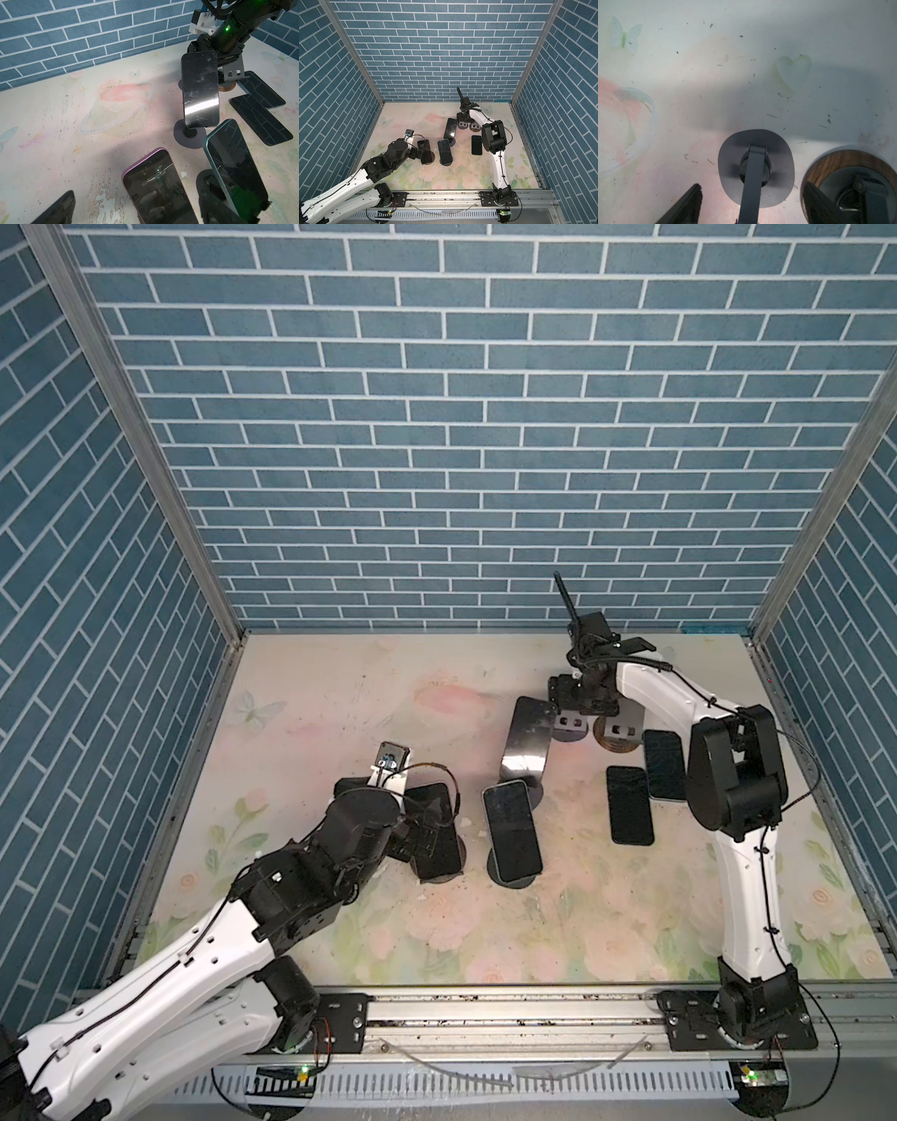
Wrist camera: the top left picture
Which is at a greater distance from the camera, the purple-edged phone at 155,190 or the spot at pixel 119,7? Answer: The spot at pixel 119,7 is further away.
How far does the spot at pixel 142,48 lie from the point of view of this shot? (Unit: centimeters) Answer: Its depth is about 60.6cm.
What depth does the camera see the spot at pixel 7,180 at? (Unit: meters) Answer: Depth: 0.254m.
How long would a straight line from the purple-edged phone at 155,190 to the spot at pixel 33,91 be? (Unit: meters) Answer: Roughly 0.542m in a straight line.
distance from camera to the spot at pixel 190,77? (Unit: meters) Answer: I'd estimate 0.282m.
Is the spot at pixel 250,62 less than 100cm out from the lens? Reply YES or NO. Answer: YES
